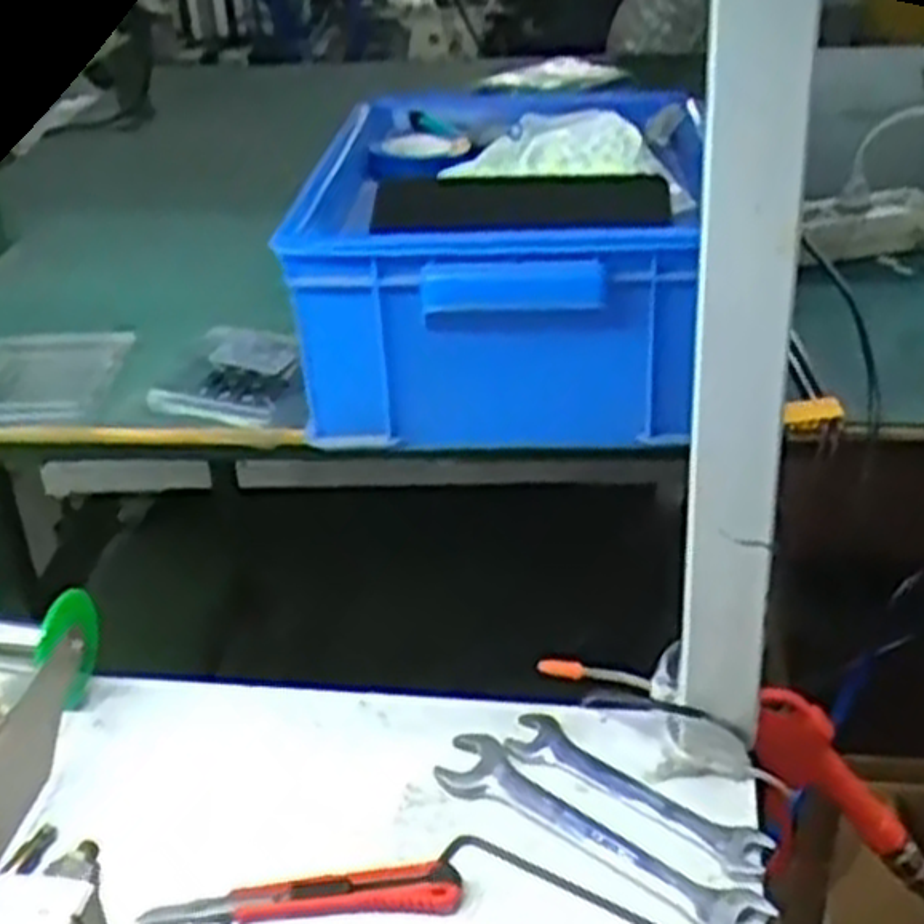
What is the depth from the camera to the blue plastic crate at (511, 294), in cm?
76.3
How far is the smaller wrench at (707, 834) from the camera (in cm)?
63.6
